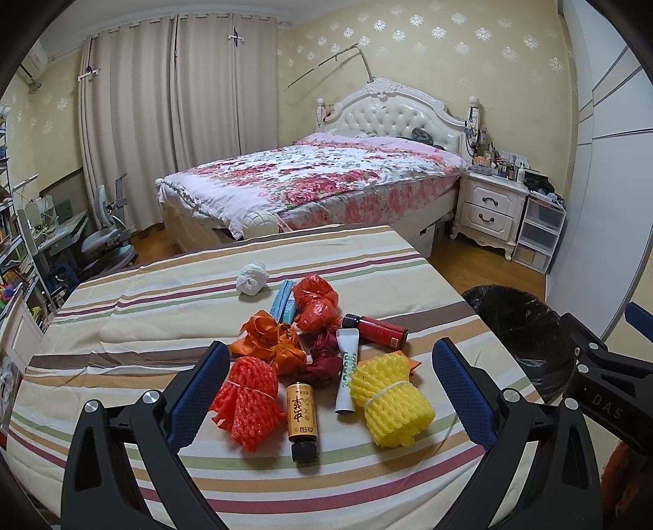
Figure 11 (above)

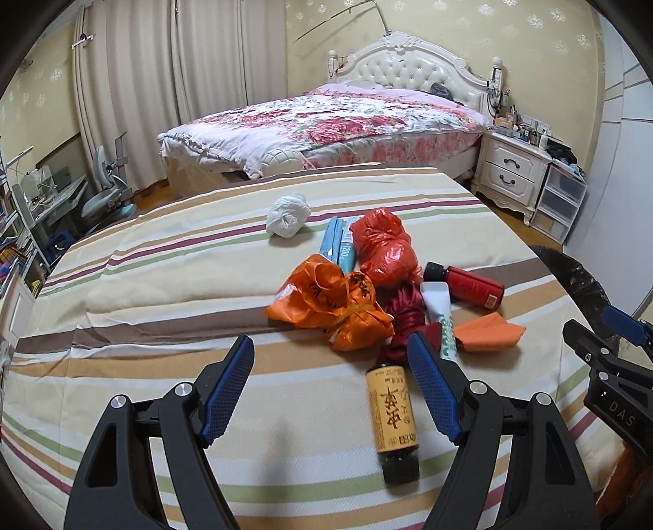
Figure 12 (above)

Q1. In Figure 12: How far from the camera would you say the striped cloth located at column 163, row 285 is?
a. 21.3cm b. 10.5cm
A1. a

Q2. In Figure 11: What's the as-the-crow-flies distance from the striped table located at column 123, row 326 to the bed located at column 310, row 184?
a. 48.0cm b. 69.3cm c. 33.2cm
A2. b

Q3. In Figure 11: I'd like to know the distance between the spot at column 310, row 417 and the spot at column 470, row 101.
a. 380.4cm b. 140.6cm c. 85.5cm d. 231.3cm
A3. d

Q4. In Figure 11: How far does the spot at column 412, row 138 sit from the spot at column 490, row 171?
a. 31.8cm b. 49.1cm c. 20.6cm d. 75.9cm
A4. d

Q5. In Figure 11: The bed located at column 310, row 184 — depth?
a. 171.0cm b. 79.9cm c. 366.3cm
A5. b

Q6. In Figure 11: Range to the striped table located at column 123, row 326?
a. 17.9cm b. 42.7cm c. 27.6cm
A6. c

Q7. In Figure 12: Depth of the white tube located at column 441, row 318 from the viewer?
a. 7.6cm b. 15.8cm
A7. b

